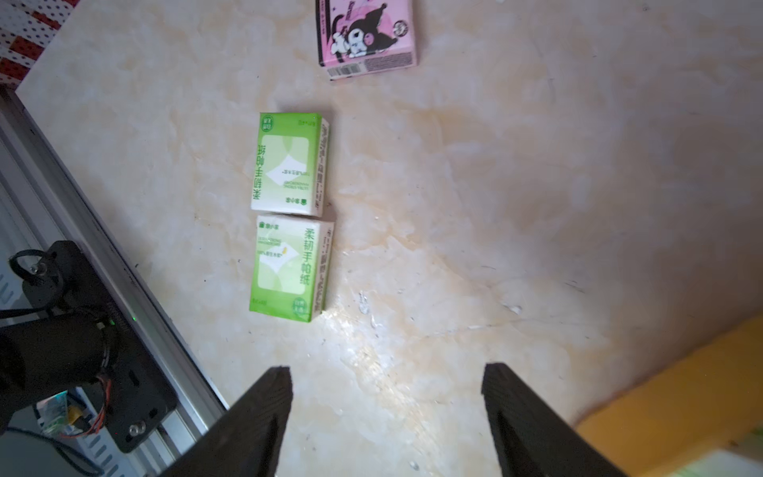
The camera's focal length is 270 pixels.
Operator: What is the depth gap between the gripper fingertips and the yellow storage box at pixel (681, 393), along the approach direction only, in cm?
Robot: Approx. 4.6 cm.
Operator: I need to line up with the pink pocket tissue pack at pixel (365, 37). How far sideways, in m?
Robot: Left: 0.015 m.
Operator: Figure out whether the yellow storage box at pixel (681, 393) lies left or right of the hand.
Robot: Right.
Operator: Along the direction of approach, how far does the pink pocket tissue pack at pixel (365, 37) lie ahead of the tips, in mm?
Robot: Approx. 179 mm.
